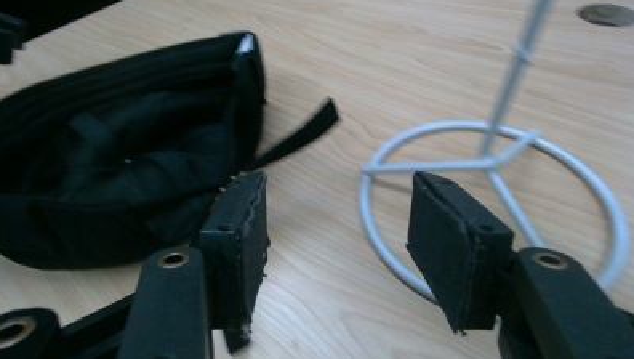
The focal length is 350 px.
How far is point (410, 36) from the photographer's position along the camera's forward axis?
0.339m

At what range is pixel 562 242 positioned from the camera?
7.14 inches

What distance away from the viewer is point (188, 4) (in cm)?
44.9

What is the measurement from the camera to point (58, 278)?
0.193 metres

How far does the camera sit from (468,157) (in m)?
0.226

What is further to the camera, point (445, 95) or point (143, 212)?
point (445, 95)

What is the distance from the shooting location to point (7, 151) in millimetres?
231

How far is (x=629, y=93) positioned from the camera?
0.830ft

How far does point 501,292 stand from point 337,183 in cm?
15.3

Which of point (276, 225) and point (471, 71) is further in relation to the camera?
point (471, 71)

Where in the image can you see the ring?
(565, 154)

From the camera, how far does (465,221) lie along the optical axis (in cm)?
7.7

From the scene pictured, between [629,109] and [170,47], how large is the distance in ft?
1.104

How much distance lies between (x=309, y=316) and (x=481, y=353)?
77mm

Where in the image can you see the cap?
(117, 167)

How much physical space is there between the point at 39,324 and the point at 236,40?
0.243 metres

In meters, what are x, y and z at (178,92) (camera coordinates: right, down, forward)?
(-0.105, -0.066, 0.260)

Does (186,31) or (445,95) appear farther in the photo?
(186,31)

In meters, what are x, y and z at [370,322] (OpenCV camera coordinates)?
(0.025, 0.067, 0.164)
